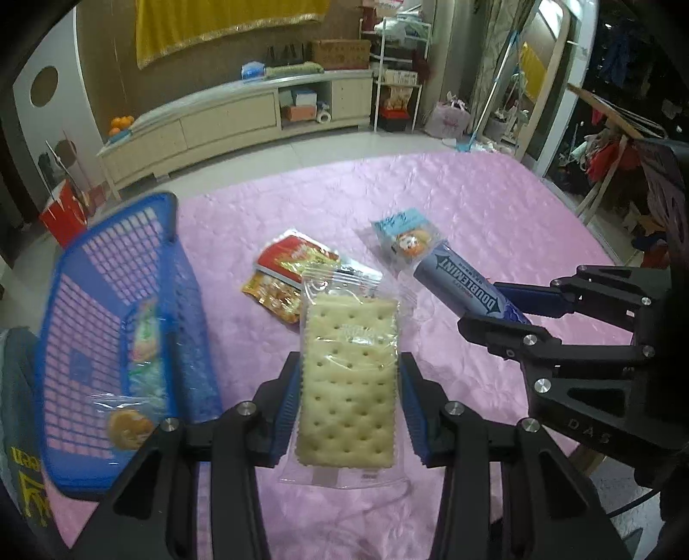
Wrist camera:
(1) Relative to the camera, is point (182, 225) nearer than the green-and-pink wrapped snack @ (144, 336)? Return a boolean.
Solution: false
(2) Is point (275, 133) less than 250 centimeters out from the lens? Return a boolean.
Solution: true
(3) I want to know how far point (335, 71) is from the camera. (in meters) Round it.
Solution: approx. 1.12 meters
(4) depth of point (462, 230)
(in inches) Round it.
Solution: approx. 14 inches
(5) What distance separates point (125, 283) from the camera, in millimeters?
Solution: approx. 238 millimeters
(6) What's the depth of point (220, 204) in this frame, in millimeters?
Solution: approx. 377 millimeters
